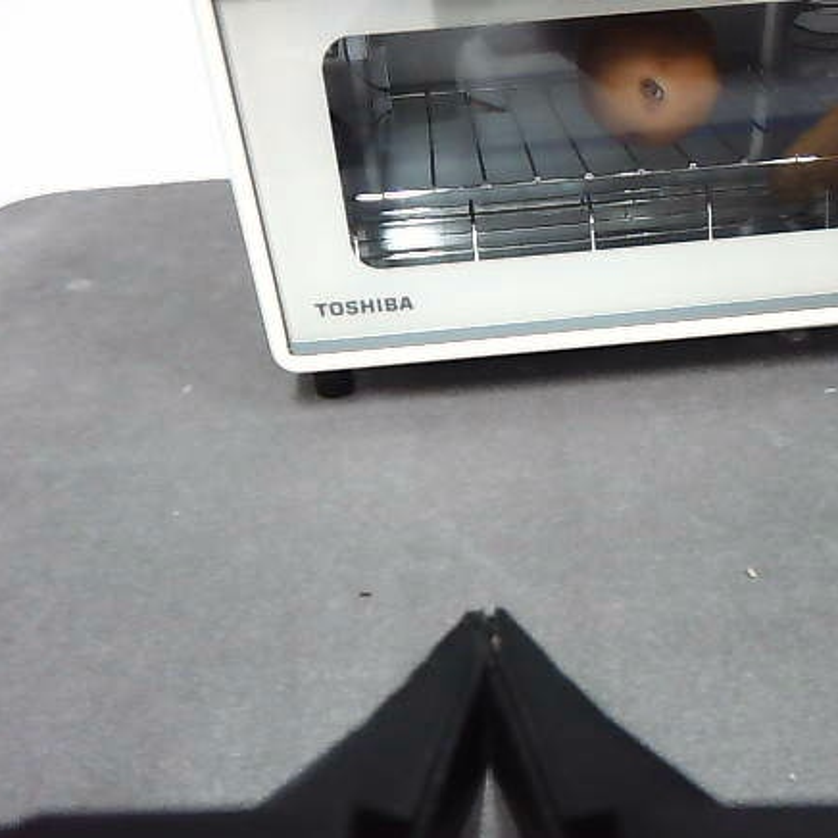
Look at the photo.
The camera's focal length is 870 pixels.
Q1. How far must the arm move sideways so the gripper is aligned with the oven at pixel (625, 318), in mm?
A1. Right 60 mm

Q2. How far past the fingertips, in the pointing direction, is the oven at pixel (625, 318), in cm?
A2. About 27.5 cm

